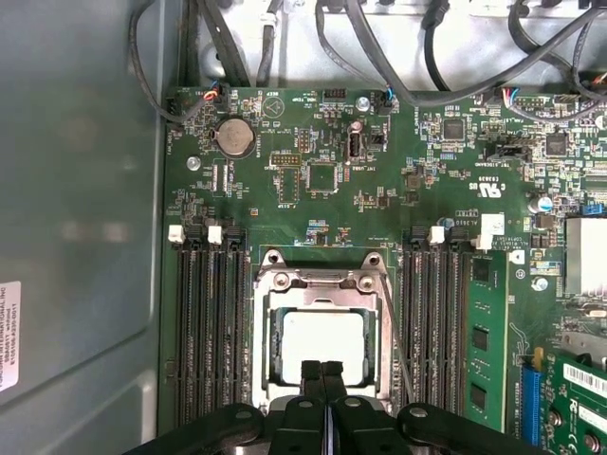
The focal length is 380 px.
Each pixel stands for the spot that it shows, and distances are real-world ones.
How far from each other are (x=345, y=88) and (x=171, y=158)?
0.106 meters

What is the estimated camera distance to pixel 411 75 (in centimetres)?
22.4

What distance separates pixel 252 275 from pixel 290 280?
2.2 cm

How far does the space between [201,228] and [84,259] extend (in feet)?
0.207

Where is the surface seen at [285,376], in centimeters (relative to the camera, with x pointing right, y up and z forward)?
(-0.8, -7.7, 20.0)

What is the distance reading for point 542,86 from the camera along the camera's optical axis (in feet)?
0.737

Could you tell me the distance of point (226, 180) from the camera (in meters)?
0.211

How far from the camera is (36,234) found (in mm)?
116

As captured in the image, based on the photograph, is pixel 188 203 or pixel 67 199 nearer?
pixel 67 199

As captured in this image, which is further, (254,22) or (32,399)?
(254,22)

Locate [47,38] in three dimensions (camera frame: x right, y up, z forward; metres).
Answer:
(-0.081, 0.062, 0.119)

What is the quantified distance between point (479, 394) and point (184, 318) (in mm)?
159

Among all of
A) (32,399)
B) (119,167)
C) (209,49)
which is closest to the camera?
(32,399)

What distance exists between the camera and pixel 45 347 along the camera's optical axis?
0.395ft

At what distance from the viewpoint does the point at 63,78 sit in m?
0.127

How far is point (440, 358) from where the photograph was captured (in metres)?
0.205

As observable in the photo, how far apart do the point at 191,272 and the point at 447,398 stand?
15.7 centimetres

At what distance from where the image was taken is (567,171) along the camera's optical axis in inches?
8.27

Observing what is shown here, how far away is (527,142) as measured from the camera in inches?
8.22

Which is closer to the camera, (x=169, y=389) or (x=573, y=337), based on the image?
(x=573, y=337)

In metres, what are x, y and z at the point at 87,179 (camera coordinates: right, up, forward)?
(-0.082, 0.020, 0.143)

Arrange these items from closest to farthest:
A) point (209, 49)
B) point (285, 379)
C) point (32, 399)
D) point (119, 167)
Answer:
point (32, 399), point (119, 167), point (285, 379), point (209, 49)

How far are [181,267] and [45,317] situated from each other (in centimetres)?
8.8
